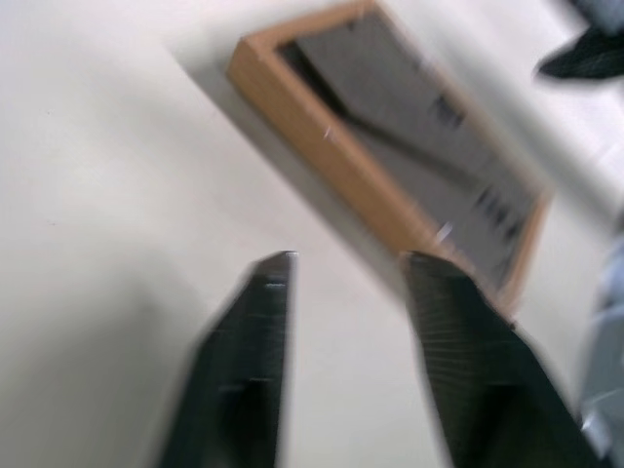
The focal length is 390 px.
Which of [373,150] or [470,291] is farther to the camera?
[373,150]

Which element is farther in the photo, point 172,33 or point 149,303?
point 172,33

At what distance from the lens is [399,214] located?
0.17 meters

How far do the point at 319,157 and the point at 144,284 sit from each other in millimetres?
94

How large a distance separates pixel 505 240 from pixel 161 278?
0.18 metres

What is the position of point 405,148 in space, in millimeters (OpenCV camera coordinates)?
(46, -44, 193)

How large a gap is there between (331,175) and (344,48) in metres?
0.07

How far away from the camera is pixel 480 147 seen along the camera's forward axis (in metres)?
0.24

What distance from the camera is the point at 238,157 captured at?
16.7 cm

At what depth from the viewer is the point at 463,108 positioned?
0.25 metres

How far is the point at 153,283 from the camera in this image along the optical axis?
127 mm

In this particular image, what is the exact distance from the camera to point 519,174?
0.25m

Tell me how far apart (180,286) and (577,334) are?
9.58 inches

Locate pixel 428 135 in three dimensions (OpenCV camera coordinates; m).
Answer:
(0.063, -0.055, 0.211)

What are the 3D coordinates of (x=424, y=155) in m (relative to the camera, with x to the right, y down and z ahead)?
(0.058, -0.042, 0.200)

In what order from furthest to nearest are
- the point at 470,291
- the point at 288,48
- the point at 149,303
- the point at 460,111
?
the point at 460,111
the point at 288,48
the point at 149,303
the point at 470,291

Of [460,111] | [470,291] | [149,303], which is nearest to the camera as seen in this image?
[470,291]

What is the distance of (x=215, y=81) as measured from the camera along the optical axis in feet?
0.58

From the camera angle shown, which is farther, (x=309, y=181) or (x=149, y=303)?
(x=309, y=181)

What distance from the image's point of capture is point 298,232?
166mm

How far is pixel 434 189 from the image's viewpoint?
19.2 centimetres

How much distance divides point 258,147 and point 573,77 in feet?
0.71
